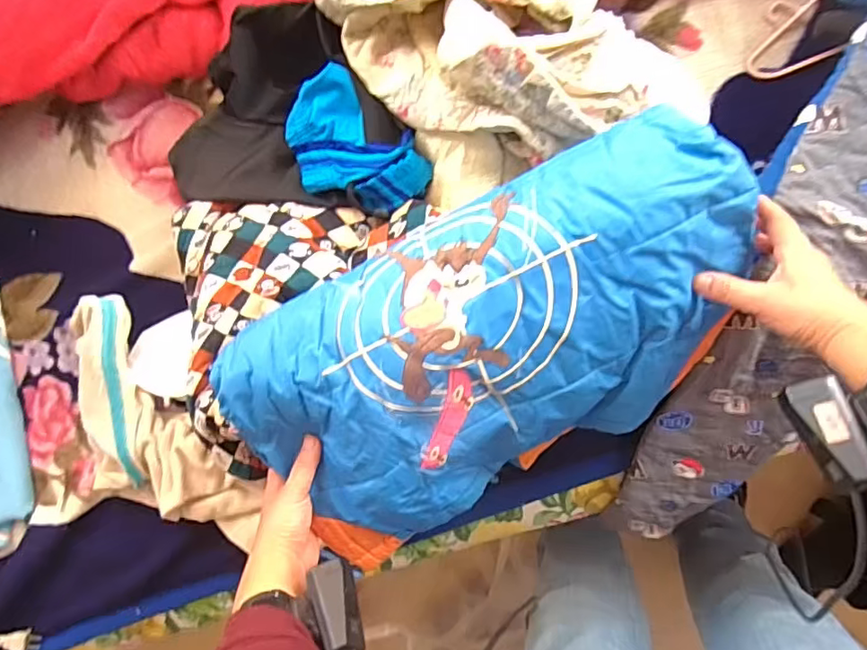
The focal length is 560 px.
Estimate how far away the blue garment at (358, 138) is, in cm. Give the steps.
Edge pixels: (303, 81), (422, 198)
Real span ~ 17.3 cm
Span in pixels = sqrt((422 - 303)**2 + (198 - 81)**2) = 167 px
Distance from the camera = focal length * real span / span in pixels = 560 * 17.3 / 167 = 58.0 cm
